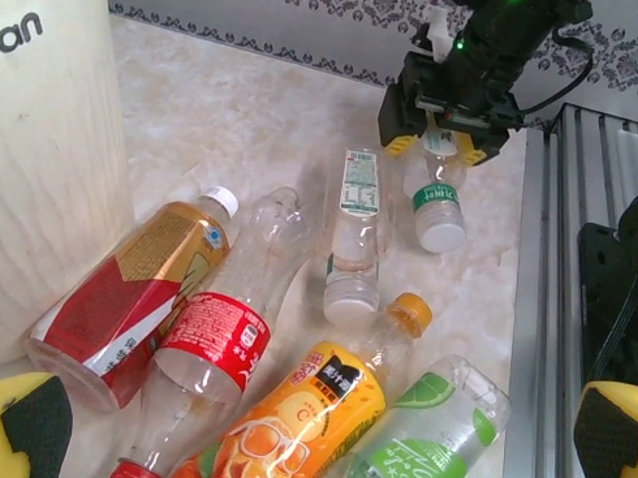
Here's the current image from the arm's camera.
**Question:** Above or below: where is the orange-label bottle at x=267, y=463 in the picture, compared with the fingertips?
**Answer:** below

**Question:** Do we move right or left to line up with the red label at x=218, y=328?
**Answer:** left

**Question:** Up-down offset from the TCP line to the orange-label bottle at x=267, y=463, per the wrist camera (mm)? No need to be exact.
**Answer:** 164 down

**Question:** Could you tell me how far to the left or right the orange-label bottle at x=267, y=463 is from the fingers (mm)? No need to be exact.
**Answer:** 28 left

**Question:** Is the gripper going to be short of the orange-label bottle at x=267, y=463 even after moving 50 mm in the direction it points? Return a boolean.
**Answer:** true

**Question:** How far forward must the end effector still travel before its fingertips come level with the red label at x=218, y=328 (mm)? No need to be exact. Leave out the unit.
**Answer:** 186

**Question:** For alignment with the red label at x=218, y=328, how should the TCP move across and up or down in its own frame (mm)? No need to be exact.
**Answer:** 64 left; 130 down

